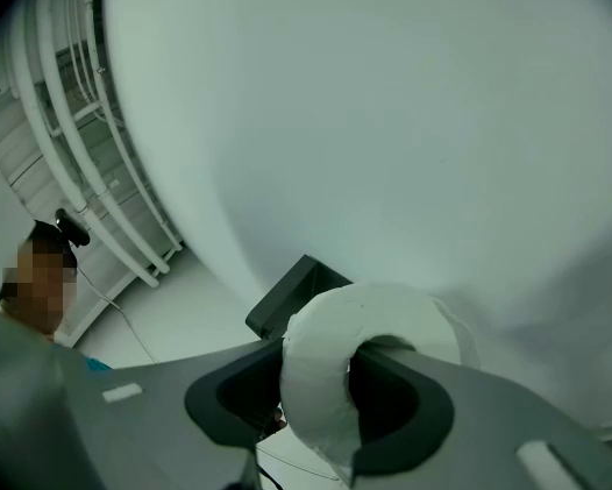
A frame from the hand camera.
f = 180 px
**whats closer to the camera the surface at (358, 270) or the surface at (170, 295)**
Going with the surface at (358, 270).

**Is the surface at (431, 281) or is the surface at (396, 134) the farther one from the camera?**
The farther one is the surface at (431, 281).

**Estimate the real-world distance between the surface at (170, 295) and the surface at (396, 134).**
About 1.914 m, straight-line.

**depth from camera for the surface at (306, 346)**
I'd estimate 0.083 m.

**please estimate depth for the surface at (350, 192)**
Approximately 0.131 m.

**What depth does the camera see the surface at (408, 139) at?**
The depth is 0.082 m.

